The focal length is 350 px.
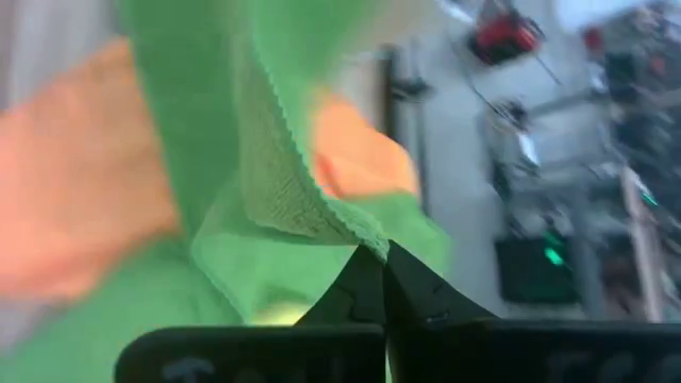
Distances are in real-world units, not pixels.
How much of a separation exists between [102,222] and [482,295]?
2.608 metres

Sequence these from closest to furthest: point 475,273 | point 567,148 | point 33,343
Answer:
1. point 33,343
2. point 475,273
3. point 567,148

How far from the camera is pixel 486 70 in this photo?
3.126 m

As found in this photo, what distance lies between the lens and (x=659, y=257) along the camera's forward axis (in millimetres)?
2222

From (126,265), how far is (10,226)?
57 mm

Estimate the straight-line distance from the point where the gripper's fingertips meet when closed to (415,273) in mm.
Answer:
30

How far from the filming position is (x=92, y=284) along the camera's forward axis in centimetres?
19.2

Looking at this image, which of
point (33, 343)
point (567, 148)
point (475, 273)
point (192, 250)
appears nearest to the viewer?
point (33, 343)

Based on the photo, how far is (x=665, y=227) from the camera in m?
2.229

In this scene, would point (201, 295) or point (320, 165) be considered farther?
point (320, 165)

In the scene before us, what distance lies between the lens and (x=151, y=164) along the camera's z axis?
229mm

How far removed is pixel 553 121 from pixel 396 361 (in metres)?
3.568

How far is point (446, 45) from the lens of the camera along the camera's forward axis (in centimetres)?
273.3

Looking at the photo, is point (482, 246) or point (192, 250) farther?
point (482, 246)

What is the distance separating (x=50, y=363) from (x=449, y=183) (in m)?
2.386

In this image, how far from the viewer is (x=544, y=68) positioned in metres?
3.373

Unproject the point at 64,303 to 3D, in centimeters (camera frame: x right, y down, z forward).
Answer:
(-15.1, 6.0, 18.6)

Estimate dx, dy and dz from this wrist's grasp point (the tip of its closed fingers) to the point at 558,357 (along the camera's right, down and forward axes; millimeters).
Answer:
(12, -2, -74)

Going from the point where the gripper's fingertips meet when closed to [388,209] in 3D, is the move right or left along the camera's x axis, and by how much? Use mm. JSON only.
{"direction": "right", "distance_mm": 37}

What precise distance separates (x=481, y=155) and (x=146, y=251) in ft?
9.510

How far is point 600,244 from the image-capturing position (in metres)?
2.370

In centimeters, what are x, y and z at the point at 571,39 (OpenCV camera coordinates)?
(231.0, -153.8, 343.0)

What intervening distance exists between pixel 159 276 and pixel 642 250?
114.16 inches

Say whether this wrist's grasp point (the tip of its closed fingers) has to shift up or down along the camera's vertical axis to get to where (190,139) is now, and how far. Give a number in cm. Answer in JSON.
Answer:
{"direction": "up", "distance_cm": 5.6}

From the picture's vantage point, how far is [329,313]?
0.203 ft

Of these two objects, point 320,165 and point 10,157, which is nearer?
point 10,157

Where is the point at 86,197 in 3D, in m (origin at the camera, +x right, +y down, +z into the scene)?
(-0.150, 0.003, 0.201)
